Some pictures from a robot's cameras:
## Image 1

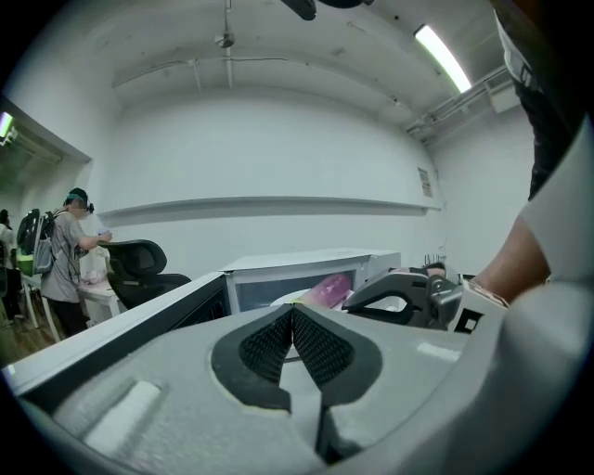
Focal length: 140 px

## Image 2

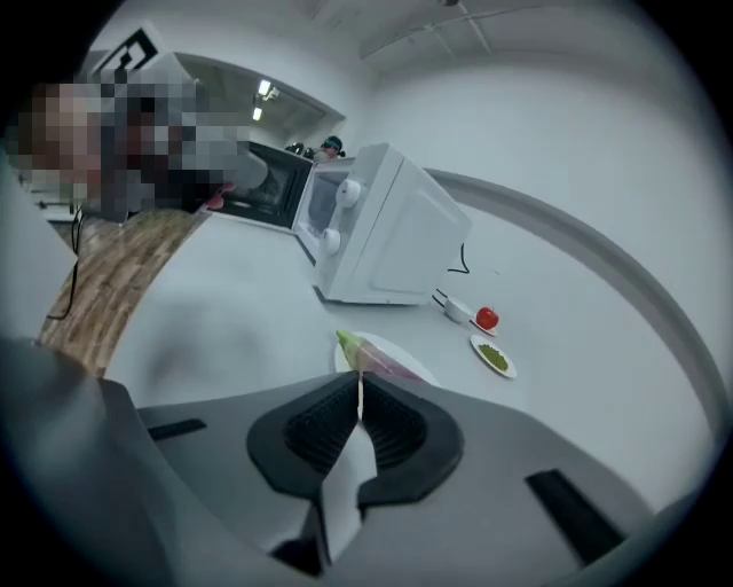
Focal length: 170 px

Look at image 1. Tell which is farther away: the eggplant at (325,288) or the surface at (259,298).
the surface at (259,298)
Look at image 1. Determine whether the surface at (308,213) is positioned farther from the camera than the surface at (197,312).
yes
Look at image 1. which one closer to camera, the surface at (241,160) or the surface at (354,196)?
I'd say the surface at (241,160).
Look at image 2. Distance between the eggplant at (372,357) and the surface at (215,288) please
Roughly 233 mm in a straight line.
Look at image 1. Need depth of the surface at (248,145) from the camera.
Around 1264 mm.
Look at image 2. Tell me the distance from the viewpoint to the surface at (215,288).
It's about 204 mm away.
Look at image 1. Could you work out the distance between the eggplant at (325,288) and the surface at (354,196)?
Somewhere around 1556 mm.
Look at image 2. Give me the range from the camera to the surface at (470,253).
That's 1132 mm.
